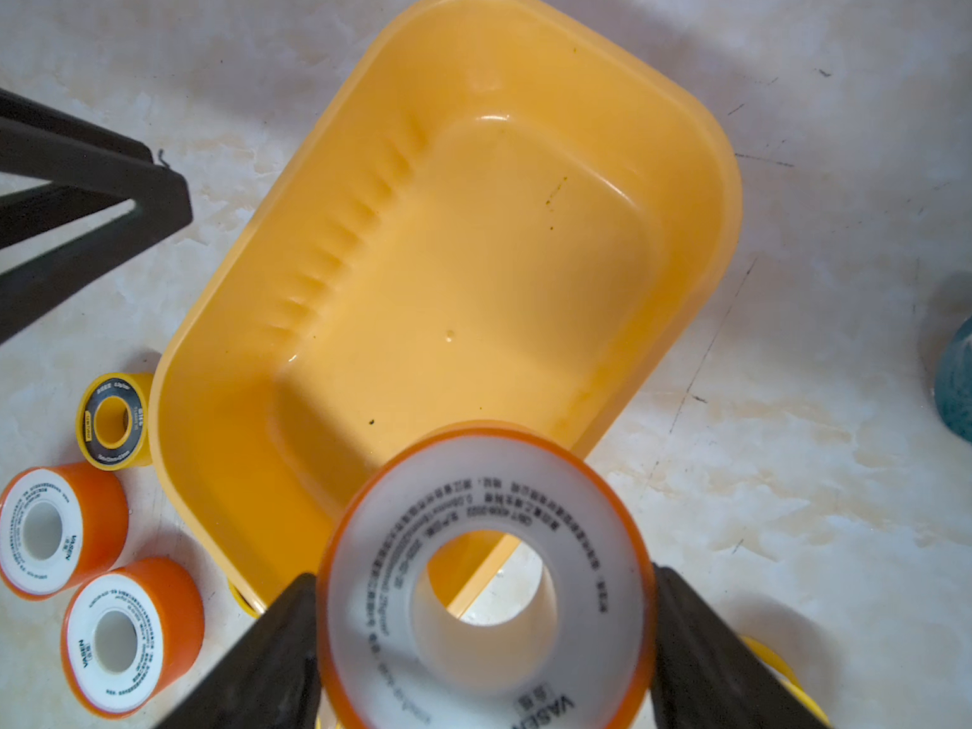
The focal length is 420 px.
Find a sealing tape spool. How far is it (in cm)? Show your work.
Position in the image: (61, 510)
Edge pixels: (35, 467), (81, 582)
Size in pixels = sqrt((81 - 35)**2 + (582 - 467)**2) = 124 px
True size ~ 7.0 cm
Depth = focal length * true size / size in pixels = 420 * 7.0 / 124 = 23.7 cm
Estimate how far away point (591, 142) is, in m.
0.215
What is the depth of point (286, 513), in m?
0.221
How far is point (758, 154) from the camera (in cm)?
20.6
